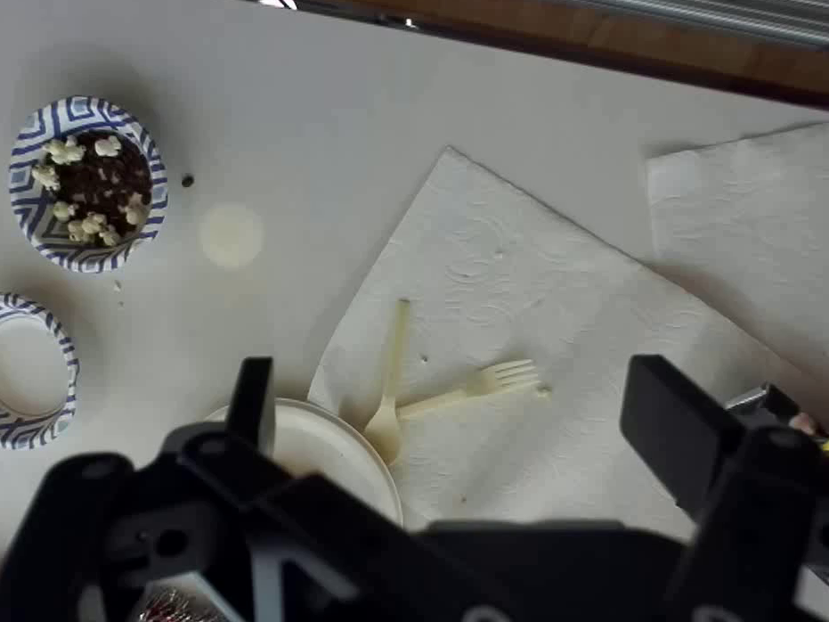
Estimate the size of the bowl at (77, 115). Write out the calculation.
Actual span ≈ 15.2 cm
Edges: (50, 103), (123, 262)
Span in pixels = √((123 - 50)² + (262 - 103)²) = 175 px
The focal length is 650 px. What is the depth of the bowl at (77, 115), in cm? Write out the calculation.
Distance = focal length × actual span / span in pixels = 650 × 15.2 / 175 = 56.5 cm
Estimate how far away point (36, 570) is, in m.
0.086
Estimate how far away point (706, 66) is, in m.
0.518
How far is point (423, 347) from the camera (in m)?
0.559
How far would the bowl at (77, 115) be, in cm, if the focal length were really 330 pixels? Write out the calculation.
Distance = focal length × actual span / span in pixels = 330 × 15.2 / 175 = 28.7 cm
